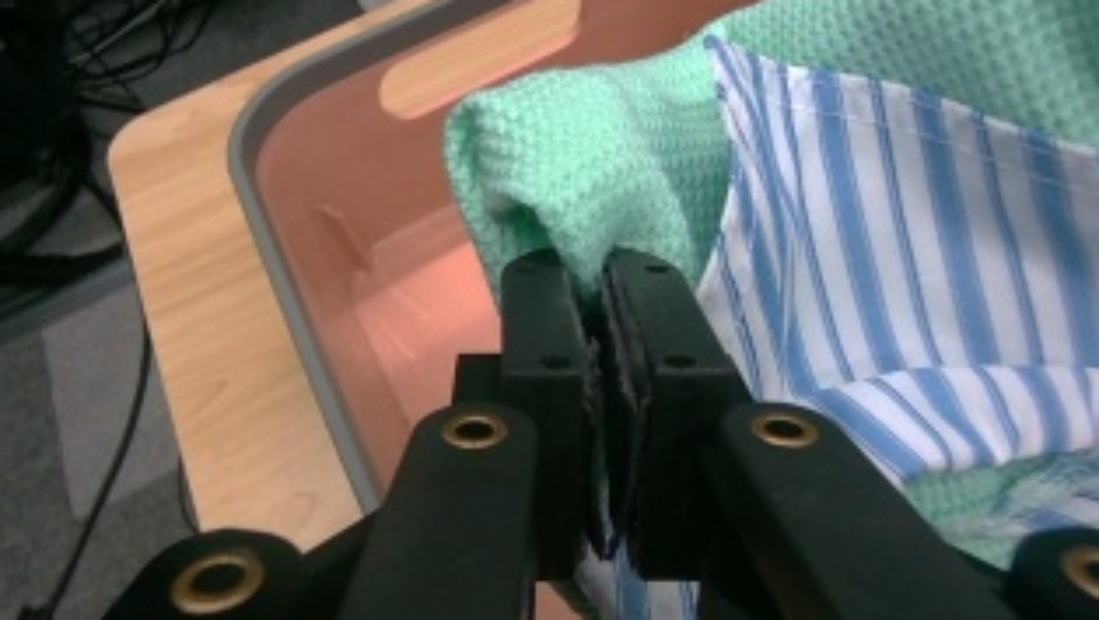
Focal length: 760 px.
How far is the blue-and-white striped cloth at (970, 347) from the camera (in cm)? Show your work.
Actual span ≈ 5.2 cm
Edges: (939, 472), (1024, 132)
Span in the image = √((1024 - 939)² + (472 - 132)²) = 350 px
Depth = focal length × actual span / span in the image = 760 × 5.2 / 350 = 11.3 cm
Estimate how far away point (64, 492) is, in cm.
105.8
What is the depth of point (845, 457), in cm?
6.7
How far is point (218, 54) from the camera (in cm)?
156.3
